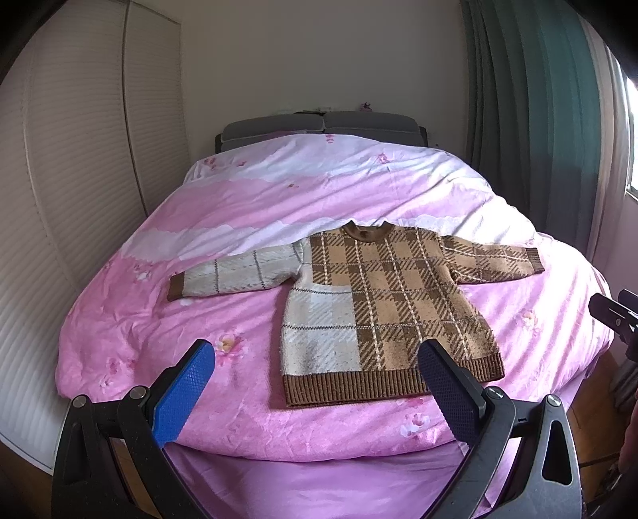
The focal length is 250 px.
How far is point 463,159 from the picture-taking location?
2.21 metres

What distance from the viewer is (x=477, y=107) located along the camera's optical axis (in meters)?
1.63

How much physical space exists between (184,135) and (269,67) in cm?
108.3

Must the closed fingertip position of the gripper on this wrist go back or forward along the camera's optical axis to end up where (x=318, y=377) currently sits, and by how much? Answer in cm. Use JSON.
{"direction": "forward", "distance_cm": 20.9}

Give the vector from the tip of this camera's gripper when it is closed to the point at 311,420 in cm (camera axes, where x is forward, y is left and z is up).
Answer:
(17.0, 0.6, -17.7)

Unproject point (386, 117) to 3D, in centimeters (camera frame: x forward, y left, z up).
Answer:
(187.9, -65.0, 139.2)

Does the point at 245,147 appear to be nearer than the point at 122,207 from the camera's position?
Yes

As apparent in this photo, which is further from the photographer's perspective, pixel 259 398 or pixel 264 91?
pixel 264 91

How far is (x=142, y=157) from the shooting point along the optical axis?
1373 millimetres

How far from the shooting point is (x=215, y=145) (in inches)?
75.84

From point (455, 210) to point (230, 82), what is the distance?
2.32m

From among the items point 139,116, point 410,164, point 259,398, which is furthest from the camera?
point 139,116

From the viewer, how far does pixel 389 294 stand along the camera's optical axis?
0.47m

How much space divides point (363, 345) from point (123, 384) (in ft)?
1.61

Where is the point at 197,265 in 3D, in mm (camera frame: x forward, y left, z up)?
(563, 294, 10)

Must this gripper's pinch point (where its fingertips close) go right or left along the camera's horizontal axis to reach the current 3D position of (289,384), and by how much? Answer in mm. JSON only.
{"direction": "left", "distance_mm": 38}

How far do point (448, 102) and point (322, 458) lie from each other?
116.07 inches

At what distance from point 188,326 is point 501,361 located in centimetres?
57.1

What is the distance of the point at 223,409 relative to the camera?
0.31 m

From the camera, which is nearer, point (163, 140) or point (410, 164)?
point (410, 164)

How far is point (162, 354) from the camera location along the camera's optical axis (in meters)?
0.37

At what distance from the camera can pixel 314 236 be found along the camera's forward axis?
0.62 m

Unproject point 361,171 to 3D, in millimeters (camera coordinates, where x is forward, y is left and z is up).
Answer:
(850, -166, 366)

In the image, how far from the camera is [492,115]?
58.43 inches

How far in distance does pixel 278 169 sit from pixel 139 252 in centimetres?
60.6

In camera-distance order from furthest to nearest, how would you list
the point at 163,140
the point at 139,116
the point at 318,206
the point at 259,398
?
the point at 163,140
the point at 139,116
the point at 318,206
the point at 259,398

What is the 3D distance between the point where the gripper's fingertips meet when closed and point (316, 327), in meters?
0.28
